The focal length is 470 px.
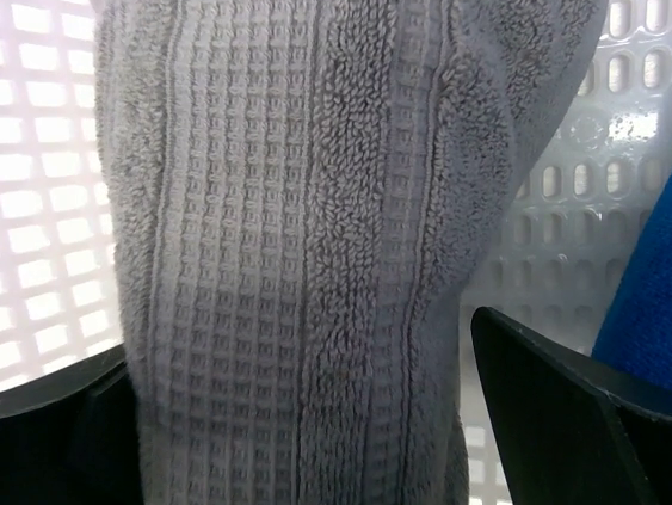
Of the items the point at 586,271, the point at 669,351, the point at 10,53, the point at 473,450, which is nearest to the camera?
the point at 669,351

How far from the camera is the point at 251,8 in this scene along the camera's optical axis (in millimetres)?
77

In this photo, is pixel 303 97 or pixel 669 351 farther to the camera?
pixel 669 351

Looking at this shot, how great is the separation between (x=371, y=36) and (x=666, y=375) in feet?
0.313

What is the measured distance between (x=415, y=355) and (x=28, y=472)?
0.063m

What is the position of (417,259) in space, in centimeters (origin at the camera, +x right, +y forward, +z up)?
(1.5, 8.5, -0.1)

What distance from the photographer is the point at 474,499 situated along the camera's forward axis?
0.193 metres

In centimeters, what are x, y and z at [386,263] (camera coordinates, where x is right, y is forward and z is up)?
(0.9, 8.3, -0.2)

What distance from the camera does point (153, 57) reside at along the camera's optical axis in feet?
0.264

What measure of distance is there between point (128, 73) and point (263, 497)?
0.080 metres

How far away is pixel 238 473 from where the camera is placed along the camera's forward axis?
87 mm

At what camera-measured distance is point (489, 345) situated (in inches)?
5.10

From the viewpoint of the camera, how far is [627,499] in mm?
67

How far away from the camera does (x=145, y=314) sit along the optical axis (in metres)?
0.087

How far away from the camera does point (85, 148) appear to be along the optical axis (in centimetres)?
15.1

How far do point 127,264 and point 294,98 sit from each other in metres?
0.042

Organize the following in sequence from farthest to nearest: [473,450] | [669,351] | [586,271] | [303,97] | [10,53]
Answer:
[473,450]
[586,271]
[10,53]
[669,351]
[303,97]

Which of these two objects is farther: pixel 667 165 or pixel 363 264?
pixel 667 165

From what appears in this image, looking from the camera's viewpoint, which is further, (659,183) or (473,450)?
(473,450)

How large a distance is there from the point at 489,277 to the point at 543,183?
0.122 feet

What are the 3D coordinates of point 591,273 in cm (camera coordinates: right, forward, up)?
(8.6, 15.5, -0.7)

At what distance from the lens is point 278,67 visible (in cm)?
7.8

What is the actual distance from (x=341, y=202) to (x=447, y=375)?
0.042 metres
